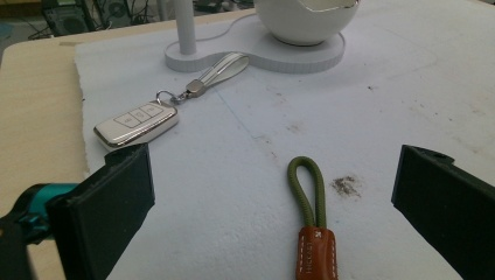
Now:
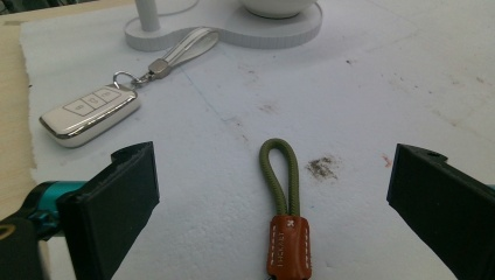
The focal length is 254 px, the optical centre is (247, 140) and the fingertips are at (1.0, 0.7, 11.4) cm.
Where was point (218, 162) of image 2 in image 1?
[250, 176]
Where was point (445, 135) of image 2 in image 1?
[466, 161]
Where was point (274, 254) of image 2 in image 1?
[303, 262]
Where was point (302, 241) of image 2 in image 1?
[329, 252]
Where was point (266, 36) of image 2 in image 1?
[293, 62]
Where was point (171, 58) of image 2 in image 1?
[206, 80]
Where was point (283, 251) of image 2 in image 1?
[311, 259]
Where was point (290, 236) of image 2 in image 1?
[317, 246]
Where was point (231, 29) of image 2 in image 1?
[260, 55]
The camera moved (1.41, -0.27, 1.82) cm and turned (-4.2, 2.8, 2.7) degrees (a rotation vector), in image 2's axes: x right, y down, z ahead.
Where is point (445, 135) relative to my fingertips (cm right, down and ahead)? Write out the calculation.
Match in image 1: (466, 161)
Lens distortion: small
With the camera's turn undone = (466, 161) rotated by (4.2, -2.8, -2.7) degrees = (445, 132)
Shift in y = 132 - 135 = -3 px, too small to triangulate
Estimated depth ~ 22.2 cm
Right of the camera ~ 17.5 cm
Down from the camera ~ -0.4 cm
From the fingertips = (right, down, depth) - fingertips = (17.5, -0.4, 22.2) - (1.0, 0.7, 11.4) = (16.5, -1.1, 10.8) cm
Between the fingers? no
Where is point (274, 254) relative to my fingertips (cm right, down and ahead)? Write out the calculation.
Match in image 1: (303, 262)
Lens distortion: small
With the camera's turn undone = (303, 262) rotated by (4.2, -2.8, -2.7) degrees = (294, 236)
Shift in x = 294 - 274 = 20 px
Pixels from centre = 294 - 247 = 47 px
Depth = (focal length * move right - pixels from centre * move ahead) / shift = (254 * 1.41 - 47 * 1.82) / 20 = (358.14 - 85.54) / 20 = 272.6 / 20 = 13.6 cm
Right of the camera = (x - centre x) * depth / focal length = (274 - 247) * 13.6 / 254 = 1.4 cm
Down from the camera = (y - centre y) * depth / focal length = (254 - 140) * 13.6 / 254 = 6.1 cm
From the fingertips = (right, down, depth) - fingertips = (1.4, 6.1, 13.6) - (1.0, 0.7, 11.4) = (0.4, 5.4, 2.2) cm
Between the fingers? no
